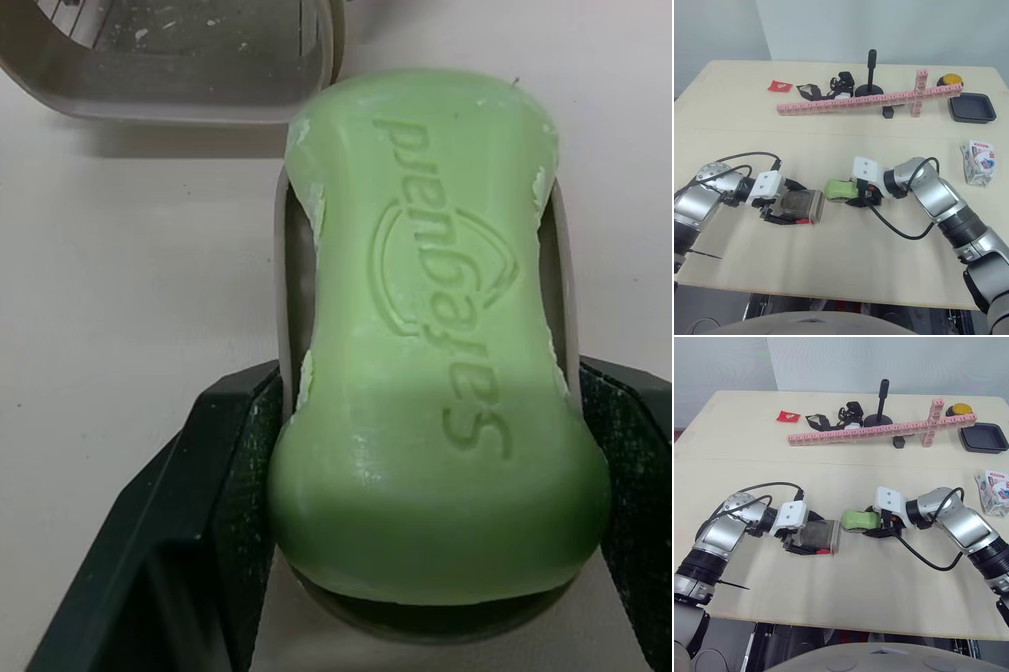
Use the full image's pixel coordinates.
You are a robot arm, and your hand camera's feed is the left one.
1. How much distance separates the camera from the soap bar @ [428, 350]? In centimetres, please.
7.4 cm
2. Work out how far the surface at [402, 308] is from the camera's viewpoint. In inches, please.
3.0 in
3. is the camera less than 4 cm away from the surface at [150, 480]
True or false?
false
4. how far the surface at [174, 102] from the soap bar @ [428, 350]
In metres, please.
0.093 m
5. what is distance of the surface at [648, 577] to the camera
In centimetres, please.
6.7 cm
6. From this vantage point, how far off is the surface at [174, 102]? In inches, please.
5.1 in
